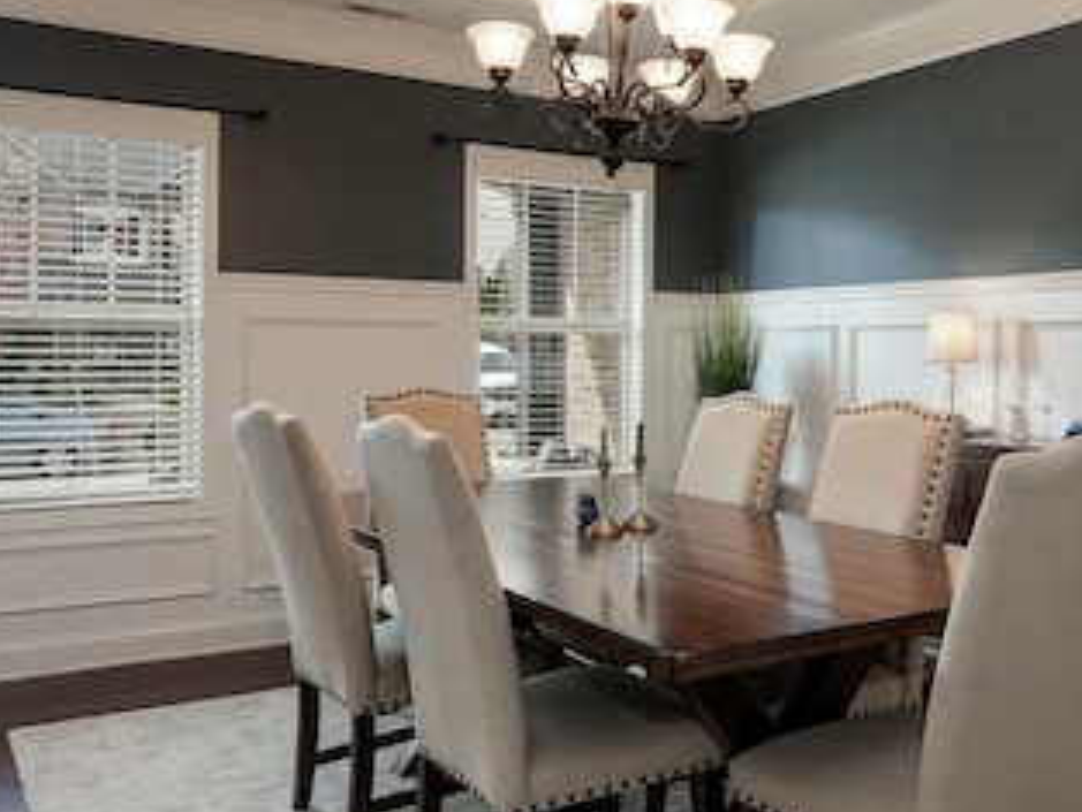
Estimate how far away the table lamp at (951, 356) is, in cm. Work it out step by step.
Endpoints: (953, 309), (953, 414)
Actual size ≈ 39.5 cm
Apparent size = 414 - 309 = 105 px
Focal length ≈ 1130 px
Depth = focal length * actual size / apparent size = 1130 * 39.5 / 105 = 425.1 cm
